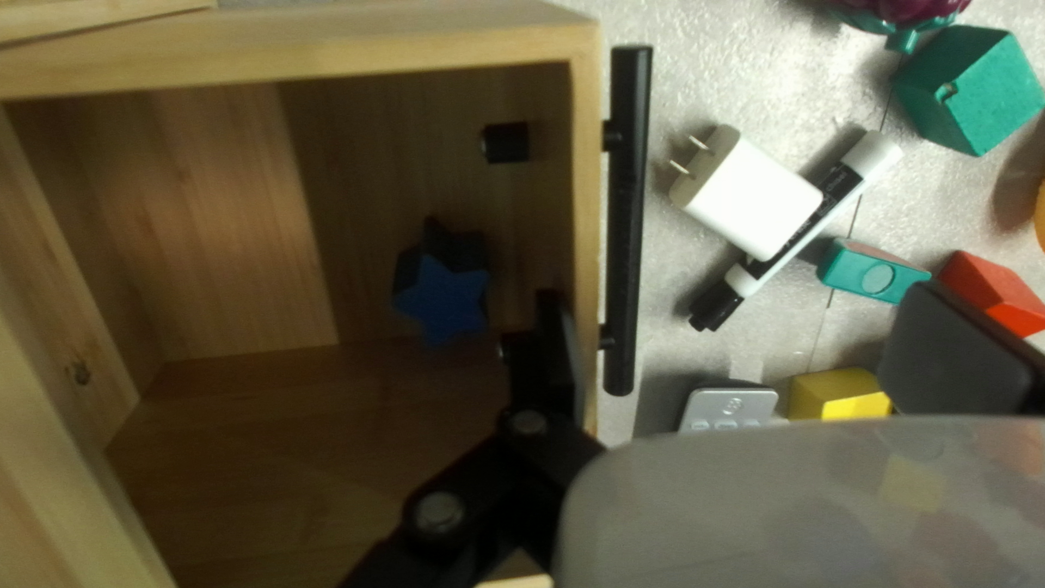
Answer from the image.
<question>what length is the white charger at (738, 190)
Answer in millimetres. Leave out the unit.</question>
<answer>58</answer>
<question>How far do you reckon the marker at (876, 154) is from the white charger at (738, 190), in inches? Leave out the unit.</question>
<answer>2.6</answer>
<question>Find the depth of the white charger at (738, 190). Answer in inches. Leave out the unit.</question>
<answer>10.1</answer>
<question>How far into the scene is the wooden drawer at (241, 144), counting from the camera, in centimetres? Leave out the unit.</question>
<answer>23.5</answer>
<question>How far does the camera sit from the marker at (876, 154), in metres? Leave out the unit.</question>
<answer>0.261</answer>
